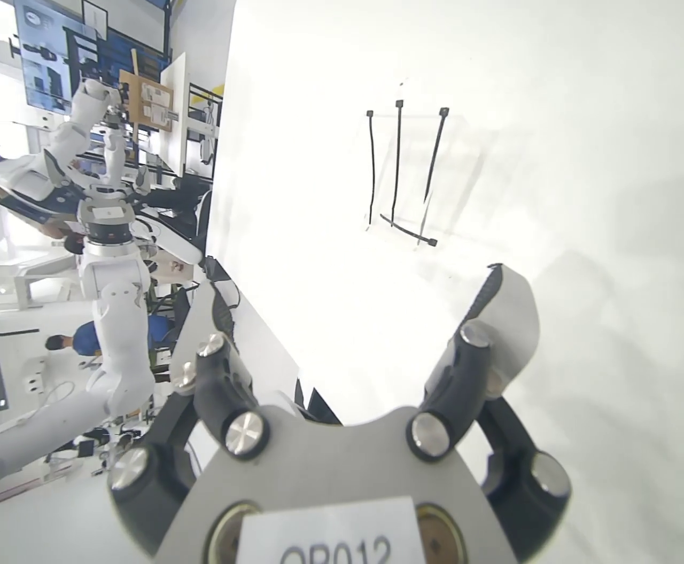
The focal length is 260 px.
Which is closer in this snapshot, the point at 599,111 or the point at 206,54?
the point at 599,111

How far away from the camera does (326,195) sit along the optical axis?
0.31m

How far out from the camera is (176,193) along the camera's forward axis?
2263 mm

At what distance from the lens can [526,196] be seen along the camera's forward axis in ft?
0.53

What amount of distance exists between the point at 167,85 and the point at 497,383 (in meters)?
2.20

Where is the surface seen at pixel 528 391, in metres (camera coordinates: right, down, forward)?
(0.121, 0.081, 0.160)

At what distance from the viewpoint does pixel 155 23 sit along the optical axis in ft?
11.76

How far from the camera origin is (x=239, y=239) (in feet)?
1.70

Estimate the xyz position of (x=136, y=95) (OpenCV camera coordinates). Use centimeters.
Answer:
(-114.9, -95.1, 128.6)

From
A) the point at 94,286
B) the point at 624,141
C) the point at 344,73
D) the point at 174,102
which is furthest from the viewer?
the point at 174,102

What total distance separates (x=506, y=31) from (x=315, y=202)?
0.23 m

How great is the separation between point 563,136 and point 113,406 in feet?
2.87

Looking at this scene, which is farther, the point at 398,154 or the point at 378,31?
the point at 378,31

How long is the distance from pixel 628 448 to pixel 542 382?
0.04 meters

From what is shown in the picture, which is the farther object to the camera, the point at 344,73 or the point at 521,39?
the point at 344,73

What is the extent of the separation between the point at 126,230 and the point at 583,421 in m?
0.68

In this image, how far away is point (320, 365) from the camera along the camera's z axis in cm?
31.2

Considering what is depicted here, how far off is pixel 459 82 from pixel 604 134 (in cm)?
10.7

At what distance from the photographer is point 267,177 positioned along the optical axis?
16.54 inches

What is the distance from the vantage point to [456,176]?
19.4cm

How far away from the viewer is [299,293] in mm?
352

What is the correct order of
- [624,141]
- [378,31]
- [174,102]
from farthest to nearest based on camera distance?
[174,102] → [378,31] → [624,141]

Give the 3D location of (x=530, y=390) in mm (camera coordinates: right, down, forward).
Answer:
(121, 80, 159)
